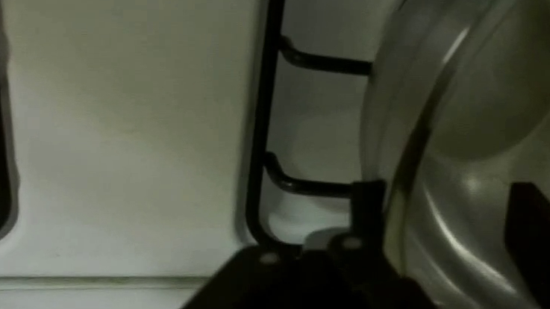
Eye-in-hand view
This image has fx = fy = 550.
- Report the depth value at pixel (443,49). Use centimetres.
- In this image, the depth of pixel (443,49) is roughly 14.5 cm.
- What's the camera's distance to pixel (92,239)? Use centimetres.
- In camera coordinates, pixel (92,239) has a depth of 29.0 cm.
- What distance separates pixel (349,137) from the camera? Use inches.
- The z-distance from the camera to pixel (349,137) is 11.0 in.
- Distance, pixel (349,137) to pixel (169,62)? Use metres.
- Between pixel (349,137) and pixel (169,62), the distance is 0.095 m.
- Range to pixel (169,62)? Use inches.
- The camera is separated from pixel (169,62) by 10.0 in.
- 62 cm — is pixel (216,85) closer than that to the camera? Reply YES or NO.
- YES
